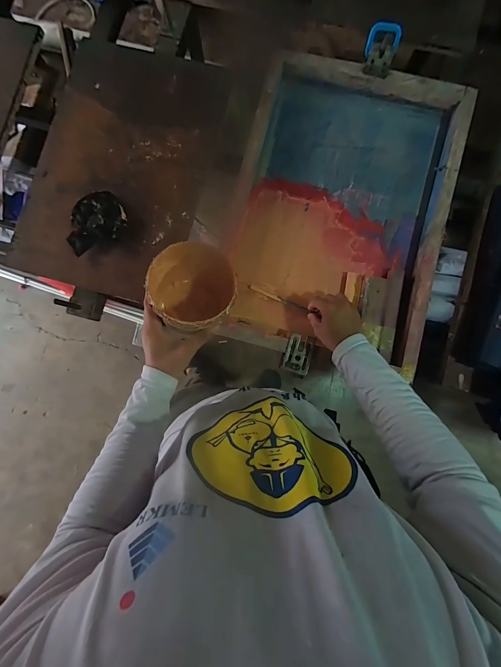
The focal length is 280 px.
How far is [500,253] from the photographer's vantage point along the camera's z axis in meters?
0.584

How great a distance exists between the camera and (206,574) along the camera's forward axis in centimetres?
18.1

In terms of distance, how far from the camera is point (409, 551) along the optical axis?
8.45 inches

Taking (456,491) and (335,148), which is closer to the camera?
(456,491)

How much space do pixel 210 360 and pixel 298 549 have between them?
4.328ft

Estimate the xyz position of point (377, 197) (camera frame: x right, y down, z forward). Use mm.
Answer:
(284, -304, 620)

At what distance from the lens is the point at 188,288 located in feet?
1.674

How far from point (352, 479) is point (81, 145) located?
881mm

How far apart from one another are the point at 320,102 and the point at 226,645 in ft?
2.905

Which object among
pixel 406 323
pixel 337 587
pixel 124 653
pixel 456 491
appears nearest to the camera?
pixel 124 653

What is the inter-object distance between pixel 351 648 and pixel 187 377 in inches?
48.98

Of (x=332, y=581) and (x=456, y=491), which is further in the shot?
(x=456, y=491)

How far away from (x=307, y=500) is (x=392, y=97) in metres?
0.844

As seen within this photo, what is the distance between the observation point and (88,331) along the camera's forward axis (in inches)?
60.34

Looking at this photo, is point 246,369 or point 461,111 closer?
point 461,111

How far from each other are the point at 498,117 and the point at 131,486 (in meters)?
1.109

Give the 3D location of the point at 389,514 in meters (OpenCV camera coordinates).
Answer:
(0.121, 0.159, 0.243)

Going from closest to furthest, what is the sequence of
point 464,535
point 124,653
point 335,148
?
point 124,653 → point 464,535 → point 335,148

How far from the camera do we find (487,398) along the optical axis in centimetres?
55.4

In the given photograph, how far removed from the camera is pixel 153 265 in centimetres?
38.9

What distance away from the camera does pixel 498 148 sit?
0.642m

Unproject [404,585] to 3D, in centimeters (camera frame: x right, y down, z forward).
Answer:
(10.3, 16.9, 18.5)

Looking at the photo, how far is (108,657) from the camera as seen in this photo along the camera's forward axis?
0.148 meters
